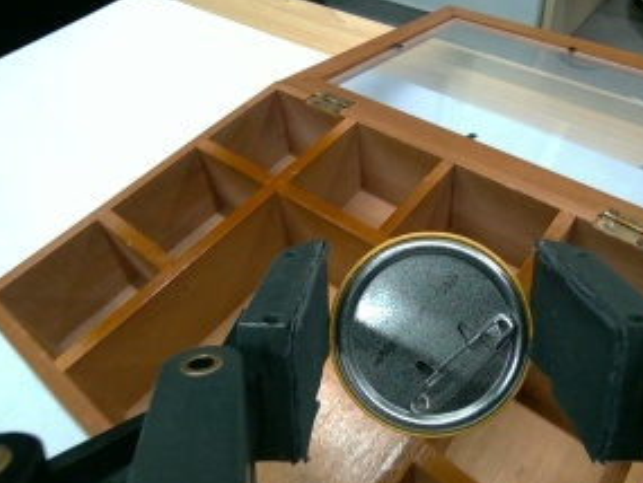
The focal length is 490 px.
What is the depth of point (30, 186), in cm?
34.0
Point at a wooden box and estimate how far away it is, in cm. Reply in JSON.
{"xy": [249, 188], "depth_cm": 26.0}
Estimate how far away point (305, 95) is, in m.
0.292
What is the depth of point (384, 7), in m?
1.670
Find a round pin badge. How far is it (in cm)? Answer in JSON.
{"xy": [429, 335], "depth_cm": 9.1}
